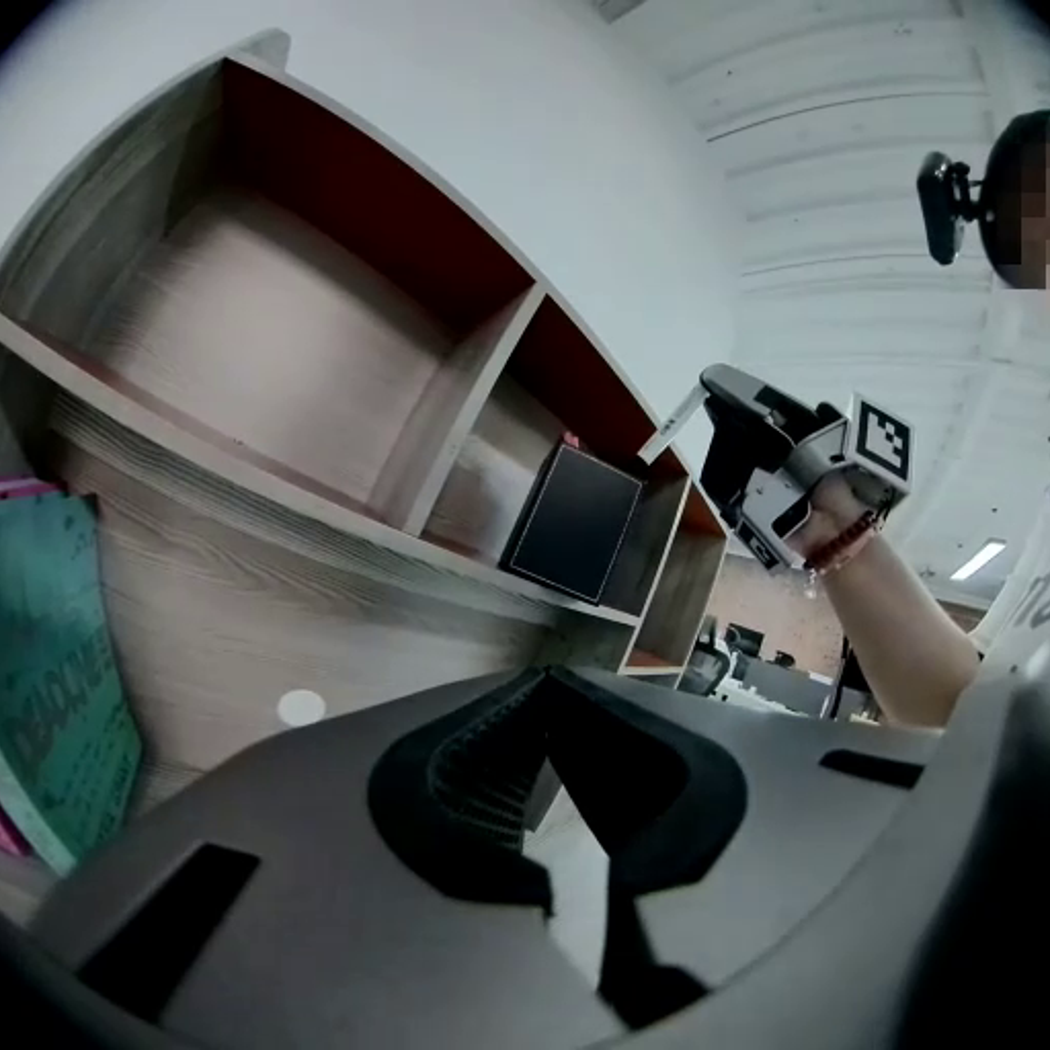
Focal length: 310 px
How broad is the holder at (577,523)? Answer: 9.0 centimetres.
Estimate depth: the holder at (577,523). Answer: 25.2 centimetres.
